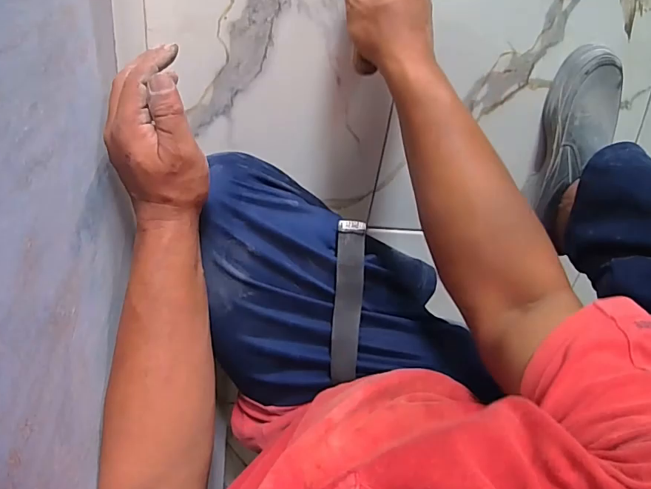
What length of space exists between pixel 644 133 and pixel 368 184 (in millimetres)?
442

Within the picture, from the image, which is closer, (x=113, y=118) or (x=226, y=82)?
(x=113, y=118)

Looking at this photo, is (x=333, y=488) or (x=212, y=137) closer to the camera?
(x=333, y=488)

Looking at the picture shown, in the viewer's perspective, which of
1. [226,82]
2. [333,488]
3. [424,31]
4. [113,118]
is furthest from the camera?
[226,82]

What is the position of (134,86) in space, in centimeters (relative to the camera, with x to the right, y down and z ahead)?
(-13.6, -11.1, 29.2)

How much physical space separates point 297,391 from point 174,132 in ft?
0.90

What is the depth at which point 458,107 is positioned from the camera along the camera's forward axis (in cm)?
34.4

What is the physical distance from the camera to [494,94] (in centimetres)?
49.3

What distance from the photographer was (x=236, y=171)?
0.38m

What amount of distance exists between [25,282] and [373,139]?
400 mm

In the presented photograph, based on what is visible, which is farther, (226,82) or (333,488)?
(226,82)

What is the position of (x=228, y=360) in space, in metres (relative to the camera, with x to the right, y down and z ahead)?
(-0.089, 0.111, 0.417)

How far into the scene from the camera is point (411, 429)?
0.28 meters

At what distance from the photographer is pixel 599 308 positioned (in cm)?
25.6

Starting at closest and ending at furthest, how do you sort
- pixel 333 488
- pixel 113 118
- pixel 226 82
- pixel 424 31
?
pixel 333 488
pixel 113 118
pixel 424 31
pixel 226 82

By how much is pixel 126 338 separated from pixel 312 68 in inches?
12.72

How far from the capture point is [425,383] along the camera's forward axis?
0.34m

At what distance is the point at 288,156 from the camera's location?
51.1cm

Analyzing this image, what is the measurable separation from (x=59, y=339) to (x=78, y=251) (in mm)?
68

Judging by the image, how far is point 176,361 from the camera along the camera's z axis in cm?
31.3

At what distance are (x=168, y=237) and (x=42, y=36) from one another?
0.17 m

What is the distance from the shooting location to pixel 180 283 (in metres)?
0.32

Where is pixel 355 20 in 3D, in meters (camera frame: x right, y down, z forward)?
(0.029, -0.189, 0.357)
